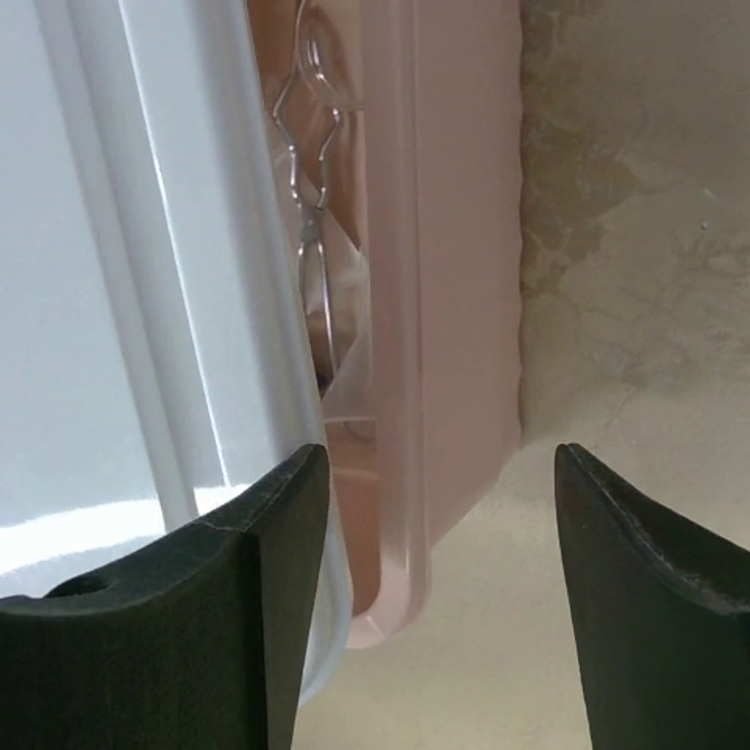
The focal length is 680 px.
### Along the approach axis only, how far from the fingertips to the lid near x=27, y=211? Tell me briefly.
0.040 meters or so.

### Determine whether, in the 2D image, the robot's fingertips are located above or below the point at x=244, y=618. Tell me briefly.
The robot's fingertips appear above the point at x=244, y=618 in the 2D image.

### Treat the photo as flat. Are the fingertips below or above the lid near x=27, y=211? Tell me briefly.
The fingertips appear below the lid near x=27, y=211 in the photo.

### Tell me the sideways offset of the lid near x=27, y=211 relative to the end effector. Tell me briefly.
Around 0.090 meters to the left.

